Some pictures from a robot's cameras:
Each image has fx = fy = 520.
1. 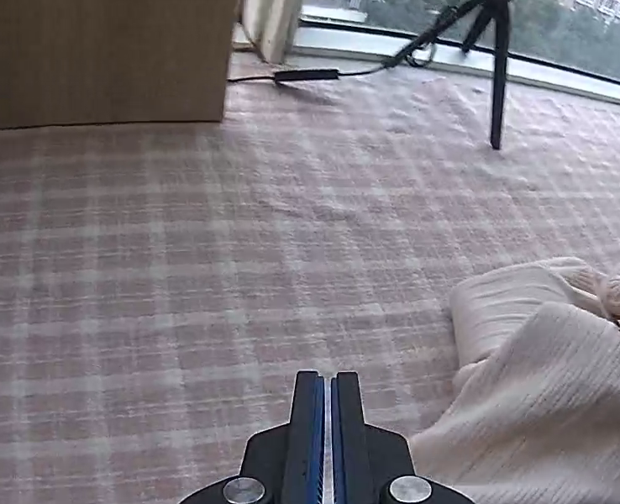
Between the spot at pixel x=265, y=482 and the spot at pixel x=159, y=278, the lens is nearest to the spot at pixel x=265, y=482.
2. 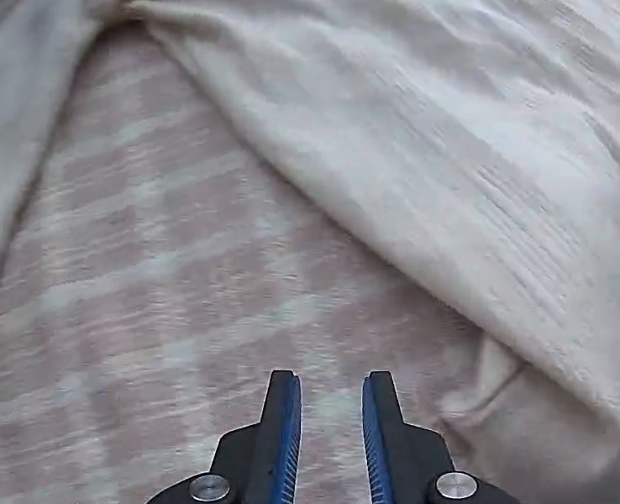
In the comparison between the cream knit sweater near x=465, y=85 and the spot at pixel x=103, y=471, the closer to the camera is the spot at pixel x=103, y=471.
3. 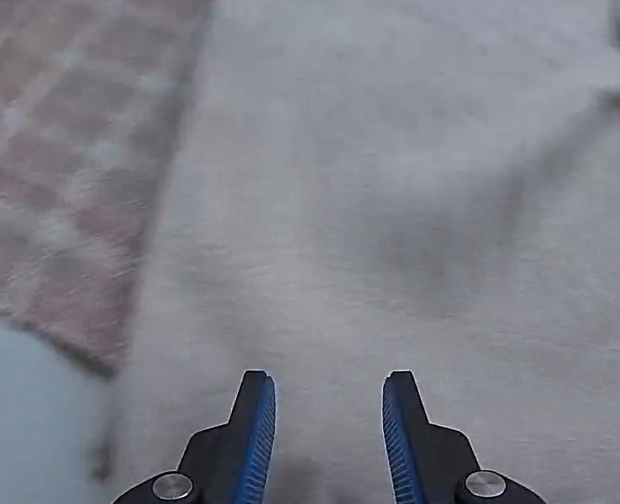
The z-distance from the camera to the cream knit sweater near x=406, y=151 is 9 inches.
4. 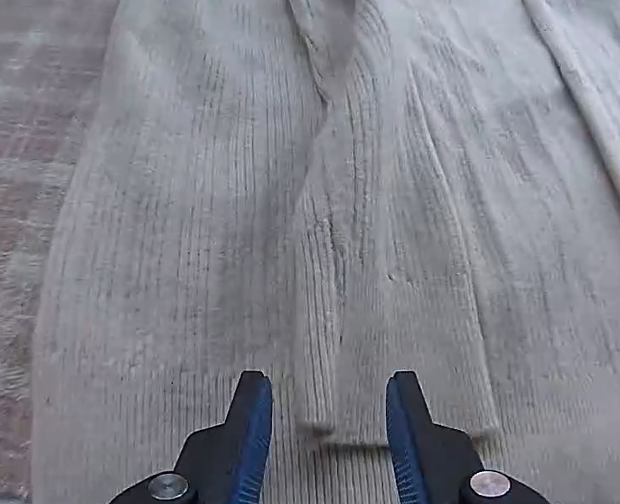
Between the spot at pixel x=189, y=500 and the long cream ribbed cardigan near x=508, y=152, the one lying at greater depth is the long cream ribbed cardigan near x=508, y=152.
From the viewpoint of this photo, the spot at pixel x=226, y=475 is 3 inches away.
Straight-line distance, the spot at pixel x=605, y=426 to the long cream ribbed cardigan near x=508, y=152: 5 inches.
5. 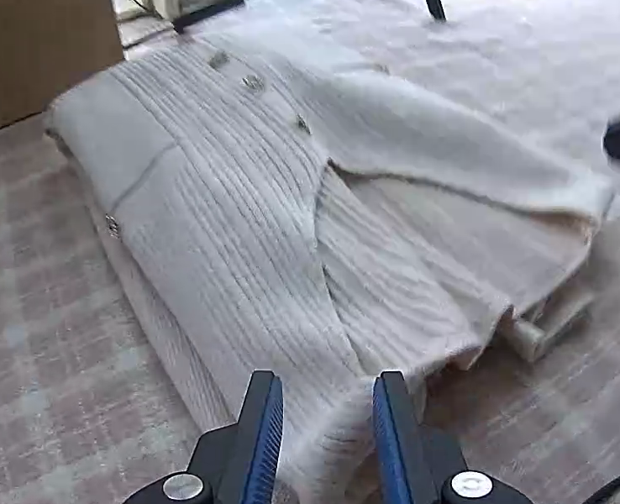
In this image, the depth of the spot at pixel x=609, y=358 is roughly 8 inches.
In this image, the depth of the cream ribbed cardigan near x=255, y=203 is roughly 8 inches.
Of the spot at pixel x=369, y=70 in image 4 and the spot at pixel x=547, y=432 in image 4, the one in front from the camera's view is the spot at pixel x=547, y=432 in image 4.
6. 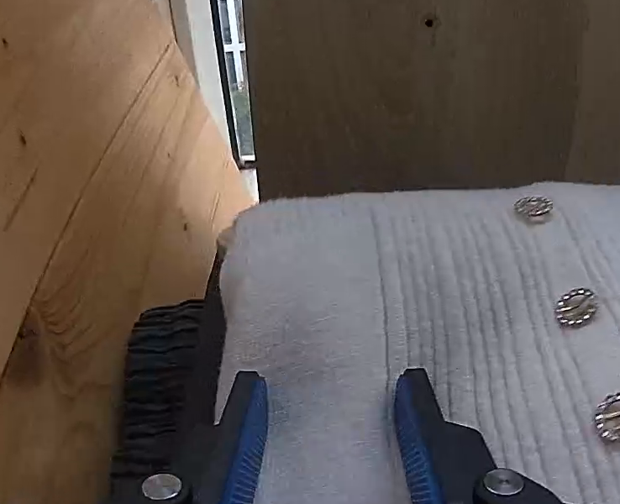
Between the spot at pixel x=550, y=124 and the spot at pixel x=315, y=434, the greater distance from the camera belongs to the spot at pixel x=550, y=124.
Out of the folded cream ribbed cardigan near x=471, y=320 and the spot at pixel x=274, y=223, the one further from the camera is the spot at pixel x=274, y=223.
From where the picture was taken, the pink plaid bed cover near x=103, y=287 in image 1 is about 13 inches away.
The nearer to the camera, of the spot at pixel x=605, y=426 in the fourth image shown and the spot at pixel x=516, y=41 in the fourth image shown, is the spot at pixel x=605, y=426 in the fourth image shown.
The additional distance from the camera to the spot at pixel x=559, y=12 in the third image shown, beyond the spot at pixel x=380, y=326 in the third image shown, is 4 inches.
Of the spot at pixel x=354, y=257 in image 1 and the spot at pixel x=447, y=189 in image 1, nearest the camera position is the spot at pixel x=354, y=257 in image 1.
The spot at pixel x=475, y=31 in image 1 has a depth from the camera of 23 inches.
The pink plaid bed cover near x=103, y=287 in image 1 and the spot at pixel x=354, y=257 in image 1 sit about 8 inches from each other.
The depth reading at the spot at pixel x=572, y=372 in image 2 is 7 inches.
